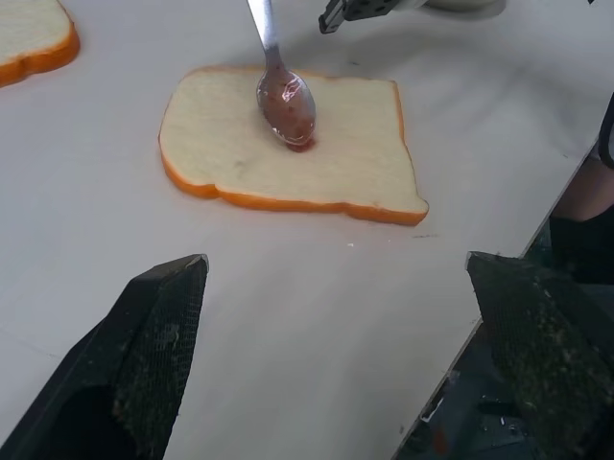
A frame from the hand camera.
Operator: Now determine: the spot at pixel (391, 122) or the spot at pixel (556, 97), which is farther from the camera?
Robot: The spot at pixel (556, 97)
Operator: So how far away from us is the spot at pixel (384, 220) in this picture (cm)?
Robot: 19.2 cm
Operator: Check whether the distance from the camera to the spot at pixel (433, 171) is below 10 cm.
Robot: No
